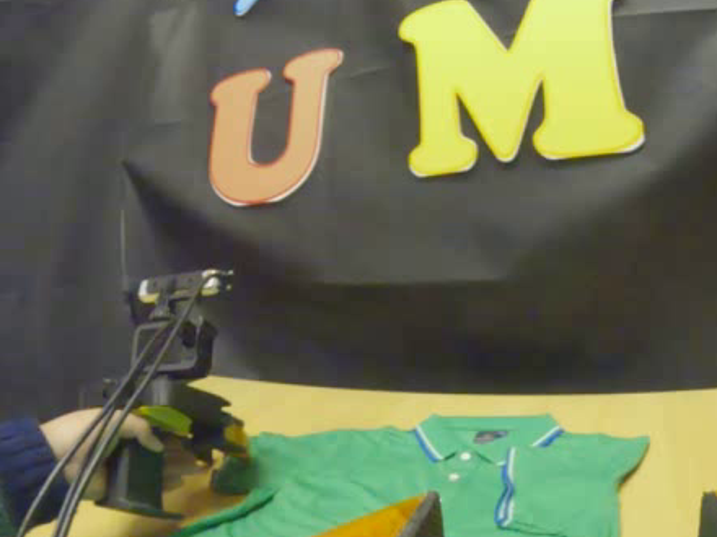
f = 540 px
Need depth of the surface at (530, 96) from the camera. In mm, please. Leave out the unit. 636
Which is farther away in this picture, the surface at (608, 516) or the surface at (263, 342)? surface at (263, 342)
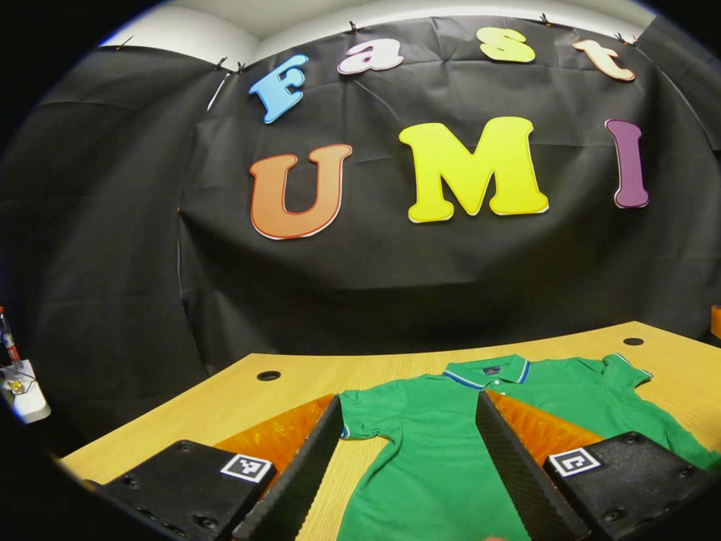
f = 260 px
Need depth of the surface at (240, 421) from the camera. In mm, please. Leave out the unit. 321
